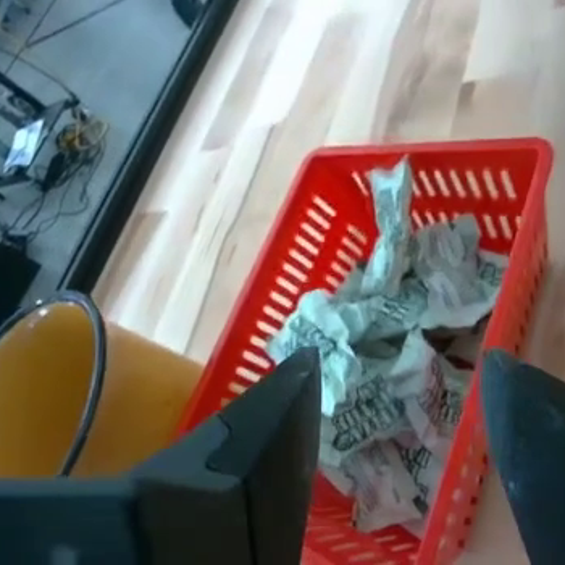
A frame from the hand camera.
From the wrist cam's viewpoint, getting the tool on the red basket at pixel (481, 178) means going up.
Seen from the wrist camera, the red basket at pixel (481, 178) is offset from the fingertips by 38 mm right.
The distance from the camera to the red basket at pixel (481, 178) comes out to 201 mm.
